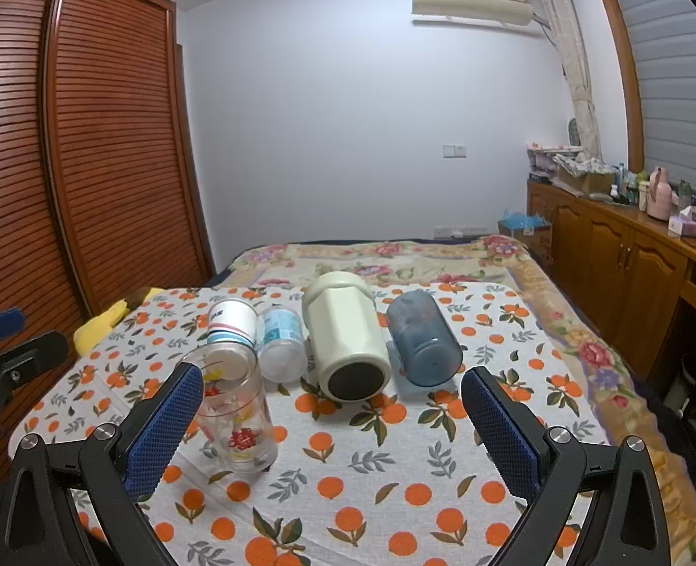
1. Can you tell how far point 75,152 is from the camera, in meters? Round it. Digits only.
0.61
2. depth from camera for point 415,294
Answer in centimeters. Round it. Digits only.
36
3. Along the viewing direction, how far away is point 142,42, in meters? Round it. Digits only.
0.78
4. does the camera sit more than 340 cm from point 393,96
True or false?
false
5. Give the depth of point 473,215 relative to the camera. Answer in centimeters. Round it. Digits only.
221
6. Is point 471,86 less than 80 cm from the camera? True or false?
false
